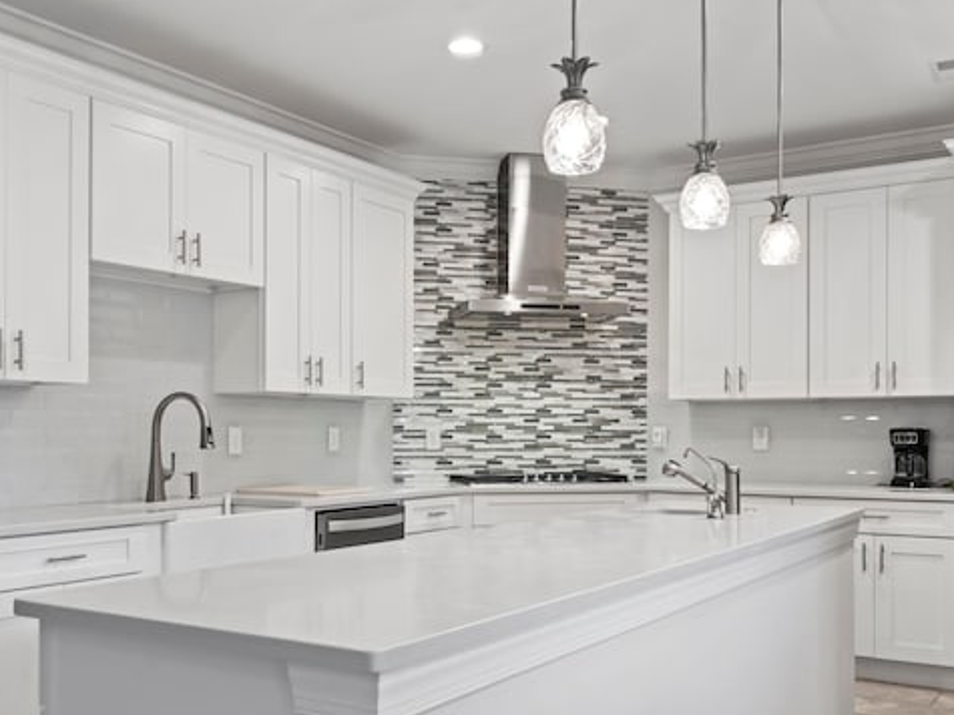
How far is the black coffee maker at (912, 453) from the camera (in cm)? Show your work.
Opposite edges: (909, 426), (909, 487)
Actual size ≈ 28.9 cm
Size in pixels = 487 - 426 = 61 px
Focal length ≈ 1080 px
Distance = focal length · actual size / size in pixels = 1080 · 28.9 / 61 = 511.7 cm
